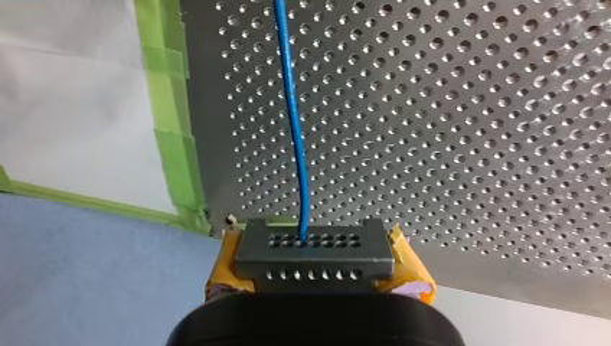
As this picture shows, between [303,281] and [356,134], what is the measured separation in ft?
0.962

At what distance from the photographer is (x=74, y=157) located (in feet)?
1.693

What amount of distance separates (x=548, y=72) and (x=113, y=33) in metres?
0.361

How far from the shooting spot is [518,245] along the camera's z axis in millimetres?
433

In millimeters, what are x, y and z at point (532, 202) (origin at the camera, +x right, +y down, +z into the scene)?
(204, 16, 396)

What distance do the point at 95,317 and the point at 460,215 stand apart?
0.568 meters

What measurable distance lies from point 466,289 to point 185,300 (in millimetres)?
404

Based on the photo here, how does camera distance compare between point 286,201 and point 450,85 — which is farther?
point 286,201

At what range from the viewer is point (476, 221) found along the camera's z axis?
42.8 cm

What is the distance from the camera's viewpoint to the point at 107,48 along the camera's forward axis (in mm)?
402

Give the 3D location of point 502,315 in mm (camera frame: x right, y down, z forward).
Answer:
(228, 152, 509)

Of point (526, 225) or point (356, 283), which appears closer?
point (356, 283)

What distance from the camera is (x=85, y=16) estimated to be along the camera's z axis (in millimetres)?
387

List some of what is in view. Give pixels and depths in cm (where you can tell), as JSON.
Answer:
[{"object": "grey perforated connector", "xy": [314, 251], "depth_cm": 11.7}, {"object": "blue cable", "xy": [291, 108]}]

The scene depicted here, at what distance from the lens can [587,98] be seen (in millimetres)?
325

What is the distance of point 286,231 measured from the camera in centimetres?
12.6

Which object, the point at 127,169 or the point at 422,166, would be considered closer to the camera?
the point at 422,166

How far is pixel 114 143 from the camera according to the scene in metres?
0.480
